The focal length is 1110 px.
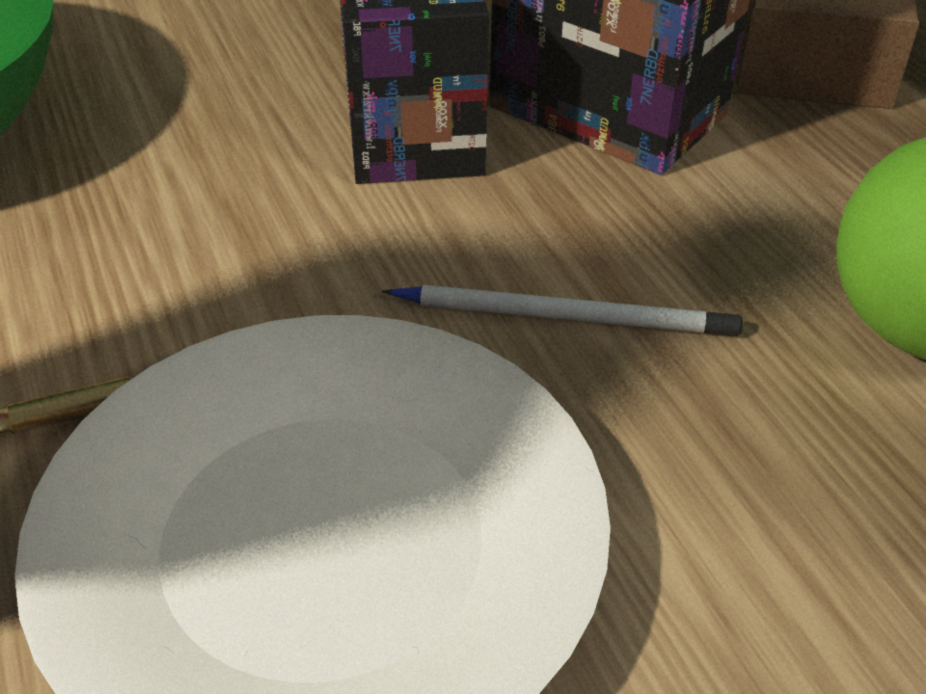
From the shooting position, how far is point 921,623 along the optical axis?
1.080ft

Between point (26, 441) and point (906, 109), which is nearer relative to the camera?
point (26, 441)

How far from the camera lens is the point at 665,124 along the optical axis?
0.476 m

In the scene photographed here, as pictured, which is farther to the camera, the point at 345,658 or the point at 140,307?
the point at 140,307

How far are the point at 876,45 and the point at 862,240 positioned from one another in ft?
0.572

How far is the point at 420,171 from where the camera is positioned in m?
0.486

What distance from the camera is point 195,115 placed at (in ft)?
1.730

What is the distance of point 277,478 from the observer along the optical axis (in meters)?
0.363

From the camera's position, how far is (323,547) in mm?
343

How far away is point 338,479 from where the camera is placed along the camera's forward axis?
14.27 inches

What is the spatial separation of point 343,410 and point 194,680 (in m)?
0.110

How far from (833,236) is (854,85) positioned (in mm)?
107

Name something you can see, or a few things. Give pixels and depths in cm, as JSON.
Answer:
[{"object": "plate", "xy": [315, 522], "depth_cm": 35.0}]

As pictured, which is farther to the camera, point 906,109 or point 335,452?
point 906,109

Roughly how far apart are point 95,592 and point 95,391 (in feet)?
0.278

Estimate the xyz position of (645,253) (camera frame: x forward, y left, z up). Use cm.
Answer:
(45.4, -7.5, 3.8)

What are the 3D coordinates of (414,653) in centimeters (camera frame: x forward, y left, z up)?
(31.6, 1.4, -8.7)

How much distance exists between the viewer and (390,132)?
0.471 meters
